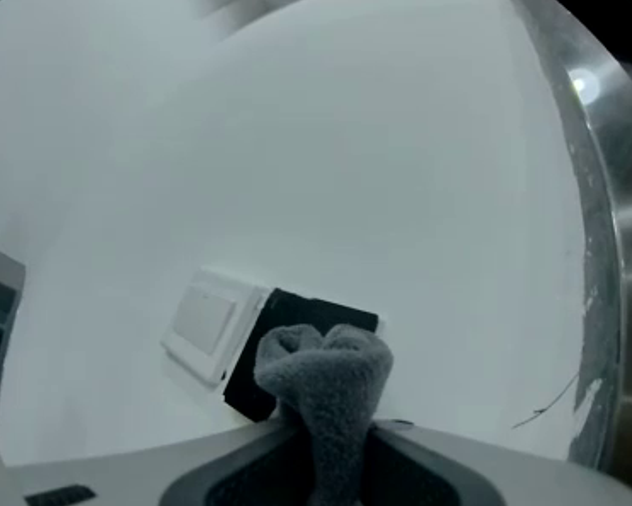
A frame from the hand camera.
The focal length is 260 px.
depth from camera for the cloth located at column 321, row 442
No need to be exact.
8 cm
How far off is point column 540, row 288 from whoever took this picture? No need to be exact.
10 cm
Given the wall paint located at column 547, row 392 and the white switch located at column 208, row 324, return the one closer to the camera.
the wall paint
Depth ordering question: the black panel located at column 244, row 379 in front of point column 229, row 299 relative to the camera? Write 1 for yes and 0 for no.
1
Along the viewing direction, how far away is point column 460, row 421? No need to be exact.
9 cm
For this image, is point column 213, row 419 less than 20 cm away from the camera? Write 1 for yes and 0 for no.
1
